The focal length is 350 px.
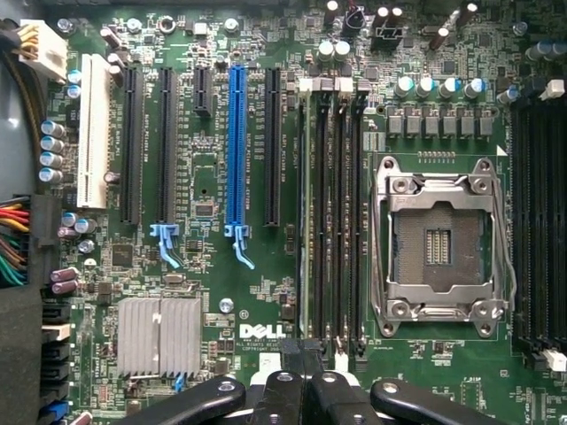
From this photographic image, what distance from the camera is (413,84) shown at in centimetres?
19.9

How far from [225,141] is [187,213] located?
0.05 metres

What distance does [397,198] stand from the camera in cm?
19.5

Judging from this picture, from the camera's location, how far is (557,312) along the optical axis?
0.20 metres

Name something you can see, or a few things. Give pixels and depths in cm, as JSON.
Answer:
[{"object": "ram", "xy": [306, 213], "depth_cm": 19.9}, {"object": "CPU socket", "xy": [440, 243], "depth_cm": 20.1}]

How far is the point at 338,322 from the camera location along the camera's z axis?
199mm

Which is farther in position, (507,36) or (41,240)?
(507,36)

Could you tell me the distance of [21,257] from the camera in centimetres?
18.0

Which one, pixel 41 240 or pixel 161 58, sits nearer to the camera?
pixel 41 240

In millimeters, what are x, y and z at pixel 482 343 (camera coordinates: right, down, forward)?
(116, 74, 200)

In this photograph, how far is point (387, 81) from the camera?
206 mm

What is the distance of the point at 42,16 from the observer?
20.8 centimetres

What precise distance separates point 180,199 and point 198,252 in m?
0.03

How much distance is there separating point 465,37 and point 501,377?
0.20 meters

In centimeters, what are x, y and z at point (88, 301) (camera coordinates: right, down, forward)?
(-11.4, 5.0, 20.3)

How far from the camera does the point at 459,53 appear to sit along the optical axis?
8.11 inches

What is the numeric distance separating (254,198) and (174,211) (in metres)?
0.05
